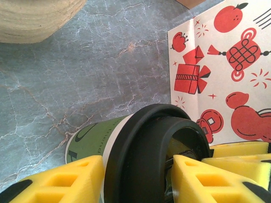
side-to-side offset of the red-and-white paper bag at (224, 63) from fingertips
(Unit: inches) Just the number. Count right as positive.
4.7
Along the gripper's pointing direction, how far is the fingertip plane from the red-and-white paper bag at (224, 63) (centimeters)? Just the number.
15.5
